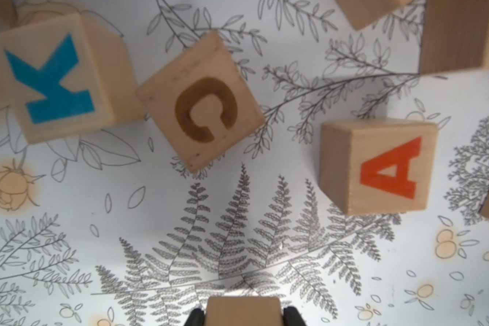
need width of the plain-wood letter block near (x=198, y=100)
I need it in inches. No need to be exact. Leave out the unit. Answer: 1
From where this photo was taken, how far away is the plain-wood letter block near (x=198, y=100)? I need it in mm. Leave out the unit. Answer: 75
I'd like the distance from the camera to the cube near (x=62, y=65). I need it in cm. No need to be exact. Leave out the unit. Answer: 7
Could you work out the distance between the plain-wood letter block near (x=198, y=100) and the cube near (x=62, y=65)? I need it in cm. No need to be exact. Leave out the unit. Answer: 4
